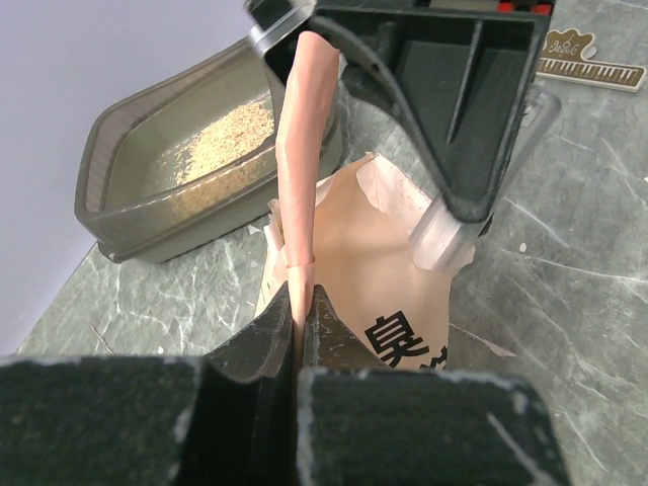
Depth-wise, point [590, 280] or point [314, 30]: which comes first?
Of point [590, 280] and point [314, 30], the lower depth value goes to point [314, 30].
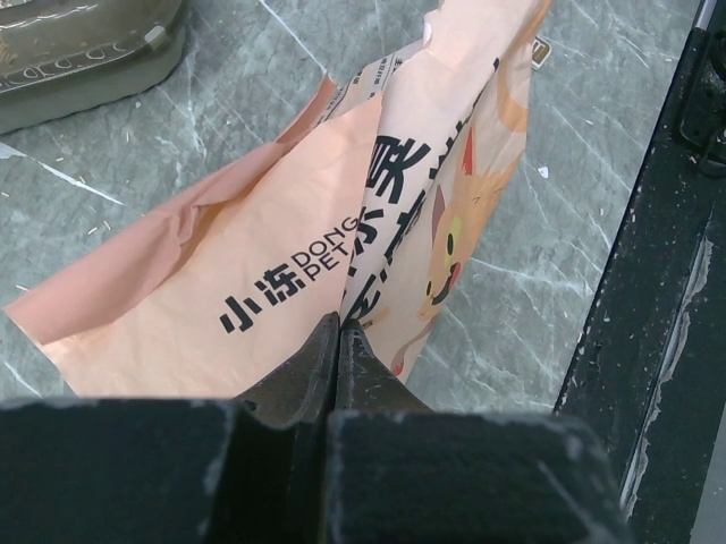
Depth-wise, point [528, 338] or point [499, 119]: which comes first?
Of point [528, 338] and point [499, 119], the lower depth value goes to point [499, 119].
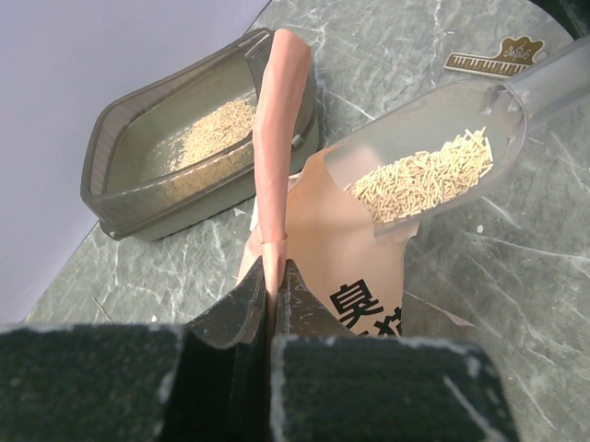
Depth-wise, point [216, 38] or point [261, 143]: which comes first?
Of point [216, 38] and point [261, 143], the lower depth value goes to point [261, 143].
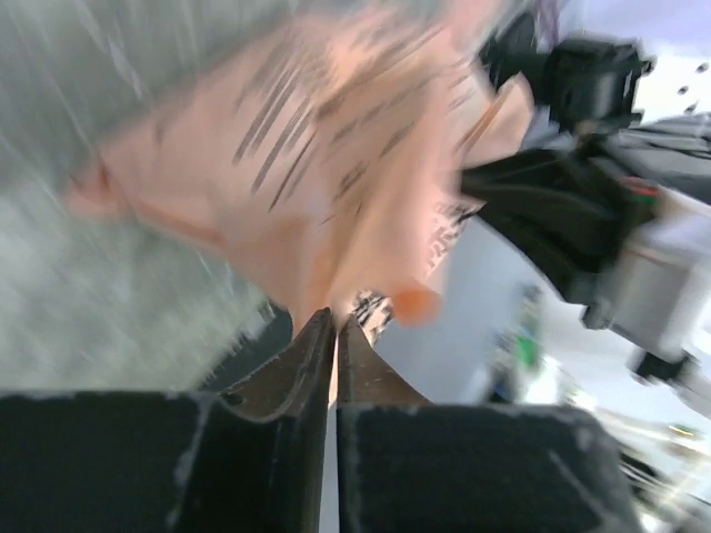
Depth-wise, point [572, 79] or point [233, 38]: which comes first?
Of point [572, 79] and point [233, 38], the lower depth value goes to point [233, 38].
